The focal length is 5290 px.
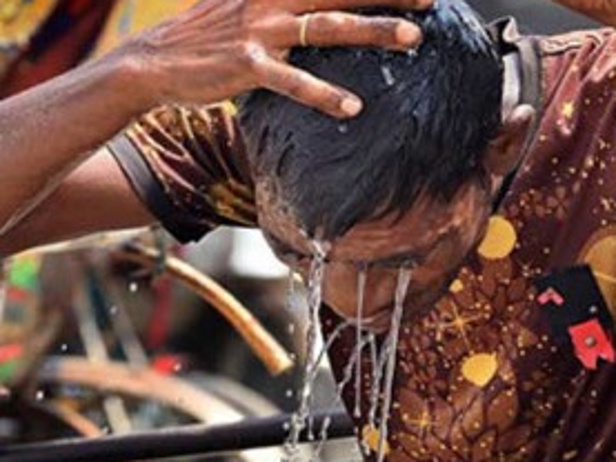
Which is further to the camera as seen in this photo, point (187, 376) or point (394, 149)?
point (187, 376)

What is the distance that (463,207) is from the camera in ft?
17.0

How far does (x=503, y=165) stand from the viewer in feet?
17.5

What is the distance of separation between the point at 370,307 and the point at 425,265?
0.32ft

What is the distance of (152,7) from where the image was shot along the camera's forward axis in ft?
33.7

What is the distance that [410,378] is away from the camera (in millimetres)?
5552

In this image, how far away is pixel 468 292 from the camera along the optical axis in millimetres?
5443

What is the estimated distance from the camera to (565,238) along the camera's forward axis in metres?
5.42

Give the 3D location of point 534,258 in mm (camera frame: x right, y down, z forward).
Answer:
(233, 28, 5423)

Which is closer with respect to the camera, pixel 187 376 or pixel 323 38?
pixel 323 38

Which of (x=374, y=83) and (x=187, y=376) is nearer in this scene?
(x=374, y=83)

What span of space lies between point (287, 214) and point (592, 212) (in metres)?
0.48

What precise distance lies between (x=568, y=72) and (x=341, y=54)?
65 centimetres

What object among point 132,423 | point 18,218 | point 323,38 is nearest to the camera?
point 323,38

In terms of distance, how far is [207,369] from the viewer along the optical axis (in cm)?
1371

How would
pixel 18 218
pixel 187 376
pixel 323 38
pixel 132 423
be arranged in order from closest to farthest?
pixel 323 38, pixel 18 218, pixel 132 423, pixel 187 376

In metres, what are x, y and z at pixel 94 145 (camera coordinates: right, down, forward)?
(-0.21, -0.09, 5.29)

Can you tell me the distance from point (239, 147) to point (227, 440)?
146 centimetres

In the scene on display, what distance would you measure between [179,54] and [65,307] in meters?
5.63

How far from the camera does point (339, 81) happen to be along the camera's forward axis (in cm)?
489

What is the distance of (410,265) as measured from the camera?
5194 mm

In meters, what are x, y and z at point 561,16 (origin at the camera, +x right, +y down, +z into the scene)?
(0.81, -0.68, 16.87)

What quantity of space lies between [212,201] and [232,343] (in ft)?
27.3
